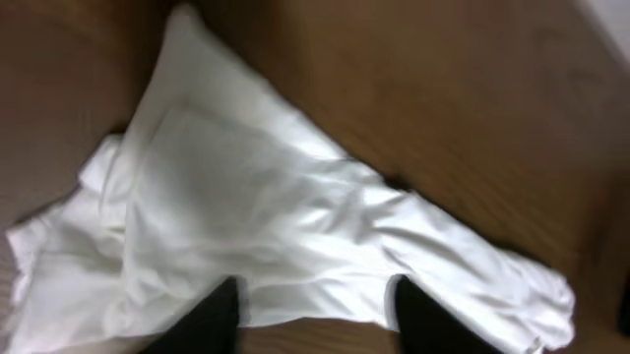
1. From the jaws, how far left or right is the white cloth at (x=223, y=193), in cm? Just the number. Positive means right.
-6.3
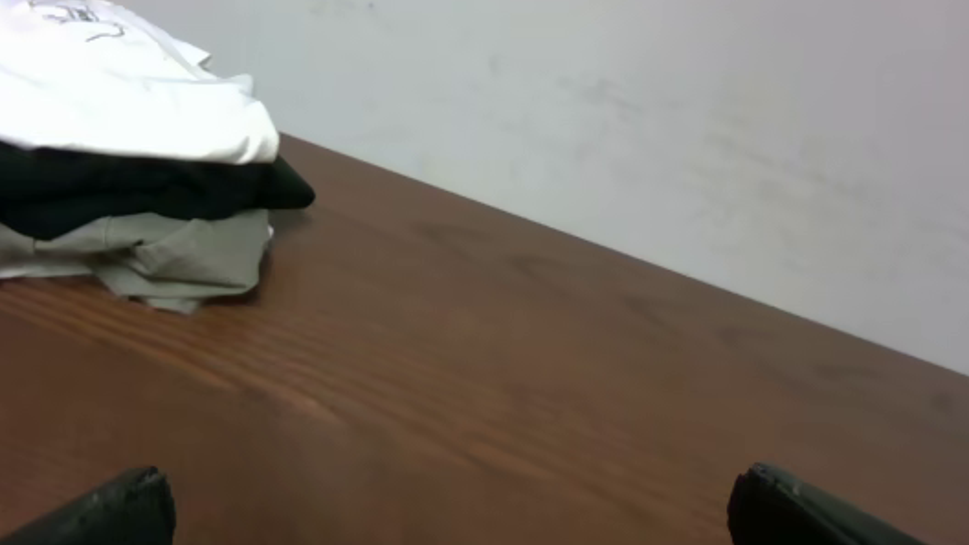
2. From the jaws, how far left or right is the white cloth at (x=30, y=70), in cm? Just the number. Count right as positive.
-21.8
